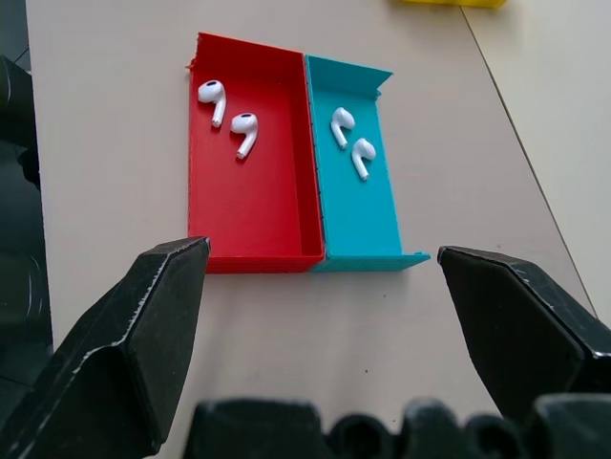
Of the surface at <484, 303> and the earbuds at pixel <245, 124>, the one with the larger depth is the earbuds at pixel <245, 124>.
Of the surface at <358, 188> and the surface at <311, 179>, the one with the larger depth is the surface at <358, 188>.
Of the surface at <596, 302> and the surface at <57, 94>, the one with the larger depth is the surface at <596, 302>.
Of the surface at <51, 204> and the surface at <140, 132>, the one with the larger depth is the surface at <140, 132>.
